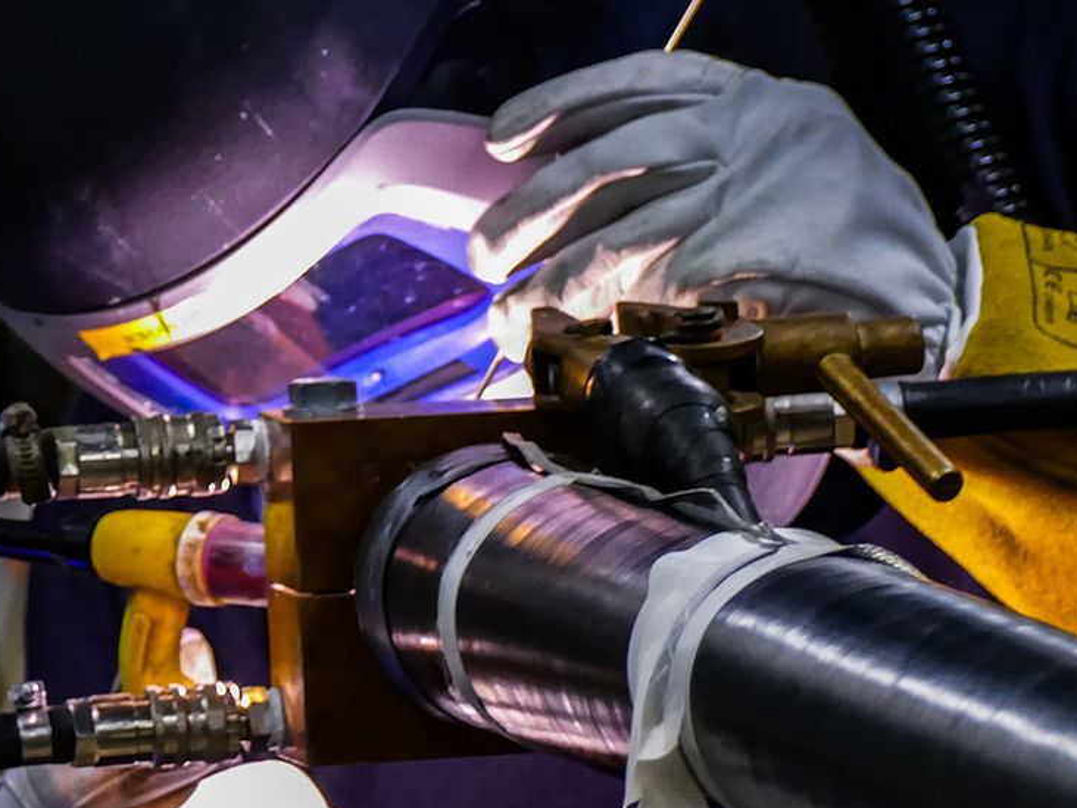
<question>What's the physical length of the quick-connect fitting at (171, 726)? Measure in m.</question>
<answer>0.090 m</answer>
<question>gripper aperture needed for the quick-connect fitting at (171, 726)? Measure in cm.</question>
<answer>2.7 cm</answer>
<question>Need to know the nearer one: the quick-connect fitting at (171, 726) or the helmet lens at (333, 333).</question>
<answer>the quick-connect fitting</answer>
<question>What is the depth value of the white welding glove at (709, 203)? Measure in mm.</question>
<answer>1280 mm</answer>
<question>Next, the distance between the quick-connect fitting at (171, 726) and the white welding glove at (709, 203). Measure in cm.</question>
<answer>31.4 cm</answer>
